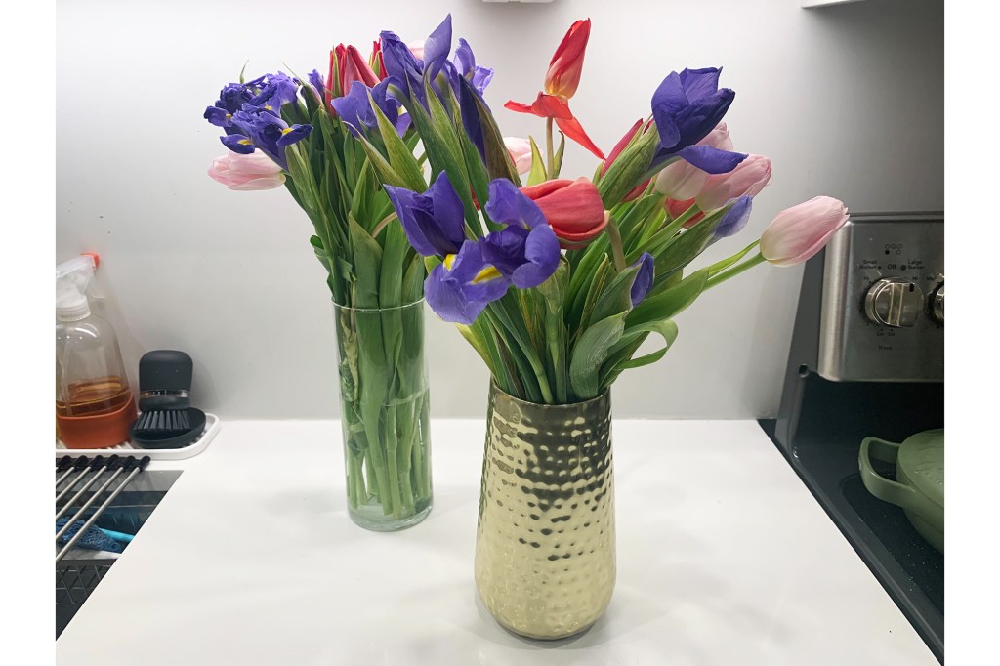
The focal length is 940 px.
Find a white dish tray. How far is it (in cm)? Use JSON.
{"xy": [152, 452], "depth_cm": 115.2}
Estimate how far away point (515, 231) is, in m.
0.627
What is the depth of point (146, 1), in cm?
108.7
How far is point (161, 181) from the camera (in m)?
1.155
